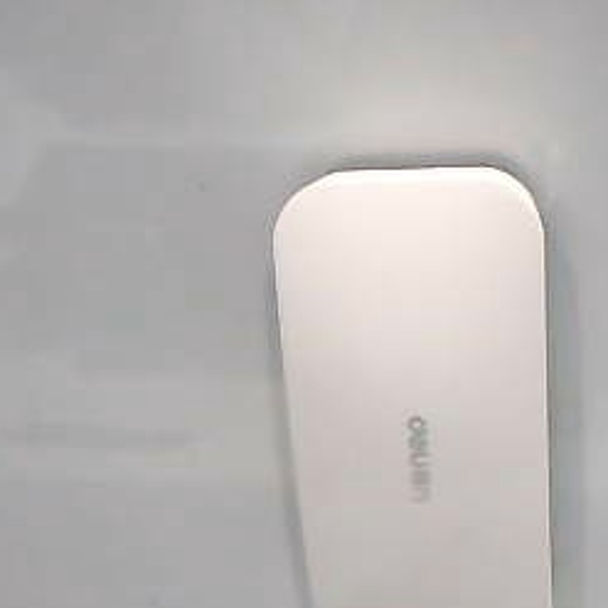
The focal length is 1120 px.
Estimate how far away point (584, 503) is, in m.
0.29
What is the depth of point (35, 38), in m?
0.26
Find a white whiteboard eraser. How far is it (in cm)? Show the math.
Location: (407, 269)
Opposite edges: (290, 421), (548, 415)
Size in pixels = √((548 - 290)² + (421 - 415)²) = 258 px
True size ≈ 6.1 cm
Depth = focal length × true size / size in pixels = 1120 × 6.1 / 258 = 26.5 cm
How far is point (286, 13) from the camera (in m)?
0.26
